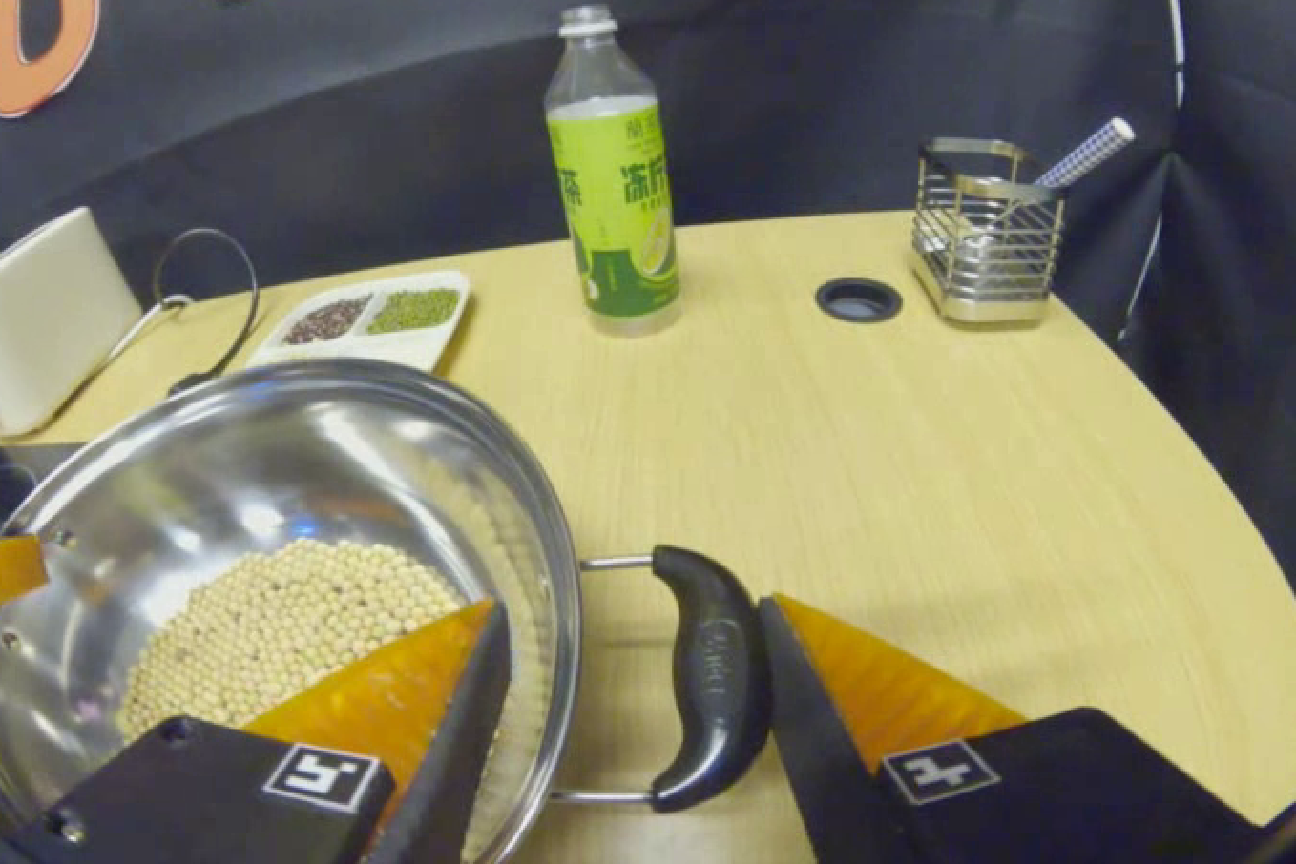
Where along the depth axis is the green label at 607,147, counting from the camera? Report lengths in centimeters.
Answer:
about 29.6 cm
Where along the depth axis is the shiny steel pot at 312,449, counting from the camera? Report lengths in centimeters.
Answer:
about 23.4 cm
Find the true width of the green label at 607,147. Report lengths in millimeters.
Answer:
about 57 mm
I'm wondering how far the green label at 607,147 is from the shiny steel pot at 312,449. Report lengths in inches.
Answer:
about 8.6 in
